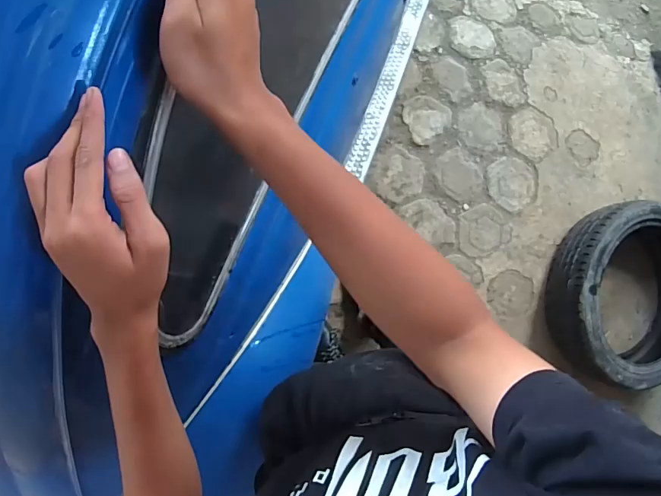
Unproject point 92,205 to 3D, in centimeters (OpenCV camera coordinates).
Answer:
(-13.4, -2.4, 23.9)

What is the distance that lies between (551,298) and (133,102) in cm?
142.2

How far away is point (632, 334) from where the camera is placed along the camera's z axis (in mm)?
1473

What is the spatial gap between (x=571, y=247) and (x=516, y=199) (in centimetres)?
25.2

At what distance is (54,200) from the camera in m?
0.240

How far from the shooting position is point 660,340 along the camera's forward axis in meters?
1.392

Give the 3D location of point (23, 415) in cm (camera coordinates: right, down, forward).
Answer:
(-28.7, 15.9, 34.9)

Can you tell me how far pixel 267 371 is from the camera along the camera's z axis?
0.747 m

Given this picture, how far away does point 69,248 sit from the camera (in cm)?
24.0

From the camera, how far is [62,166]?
24.2 cm

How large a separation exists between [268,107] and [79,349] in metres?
0.242

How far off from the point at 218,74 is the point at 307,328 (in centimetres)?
60.2

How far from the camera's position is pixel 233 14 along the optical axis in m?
0.261

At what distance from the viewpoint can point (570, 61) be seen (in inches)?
59.39

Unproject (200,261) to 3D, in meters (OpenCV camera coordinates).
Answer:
(-0.151, 0.016, 0.531)

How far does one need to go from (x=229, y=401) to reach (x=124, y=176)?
53.3cm

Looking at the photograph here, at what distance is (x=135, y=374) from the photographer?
0.302 metres
